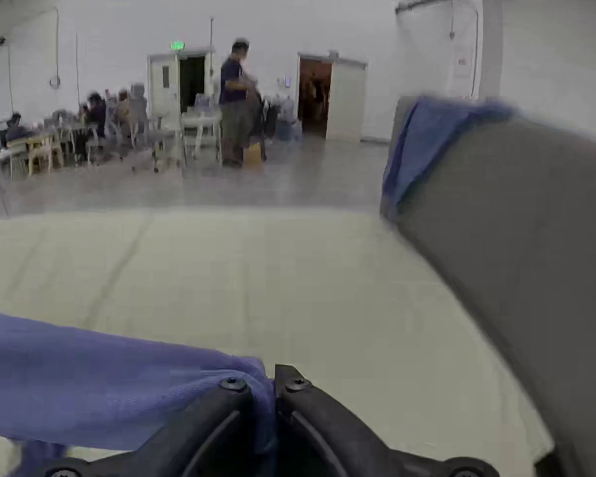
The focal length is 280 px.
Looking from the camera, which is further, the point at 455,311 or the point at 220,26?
the point at 220,26

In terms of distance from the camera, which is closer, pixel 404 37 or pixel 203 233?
pixel 203 233

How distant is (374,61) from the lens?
5928 mm

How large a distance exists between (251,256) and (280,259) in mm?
81

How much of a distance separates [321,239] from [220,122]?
3.133m

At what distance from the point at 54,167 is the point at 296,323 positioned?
5.373m

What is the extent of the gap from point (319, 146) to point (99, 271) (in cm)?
554.4

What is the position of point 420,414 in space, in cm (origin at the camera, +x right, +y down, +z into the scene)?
(21.9, 29.4, 39.0)

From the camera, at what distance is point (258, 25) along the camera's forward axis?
514.5cm

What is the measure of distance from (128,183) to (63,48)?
5.589 meters

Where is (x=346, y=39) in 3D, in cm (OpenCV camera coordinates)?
(128.0, -474.5, 558.0)

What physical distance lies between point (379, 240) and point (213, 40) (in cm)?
650.2

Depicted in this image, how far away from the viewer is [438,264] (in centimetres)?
75.3

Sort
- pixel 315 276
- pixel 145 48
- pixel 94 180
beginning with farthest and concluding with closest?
pixel 145 48
pixel 94 180
pixel 315 276

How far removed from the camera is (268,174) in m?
3.582

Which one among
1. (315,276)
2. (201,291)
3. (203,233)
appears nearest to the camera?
(201,291)

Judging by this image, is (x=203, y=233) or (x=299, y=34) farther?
(x=299, y=34)

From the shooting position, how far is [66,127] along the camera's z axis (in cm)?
338.8

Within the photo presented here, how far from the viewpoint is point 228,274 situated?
0.695 meters

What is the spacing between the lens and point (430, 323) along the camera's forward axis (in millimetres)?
595

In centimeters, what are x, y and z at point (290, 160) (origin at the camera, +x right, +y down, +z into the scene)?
(-10.0, -122.8, 432.5)

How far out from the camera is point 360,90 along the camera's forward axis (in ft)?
20.531

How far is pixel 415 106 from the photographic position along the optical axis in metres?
0.824
